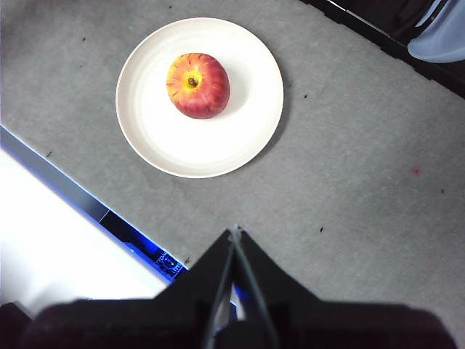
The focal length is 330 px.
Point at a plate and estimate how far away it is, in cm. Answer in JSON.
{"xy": [183, 145], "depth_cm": 39.8}
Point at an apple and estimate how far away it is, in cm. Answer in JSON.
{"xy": [197, 83], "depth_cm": 35.7}
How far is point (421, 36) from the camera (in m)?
0.37
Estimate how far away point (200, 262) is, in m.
0.10
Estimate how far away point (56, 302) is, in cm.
37.9
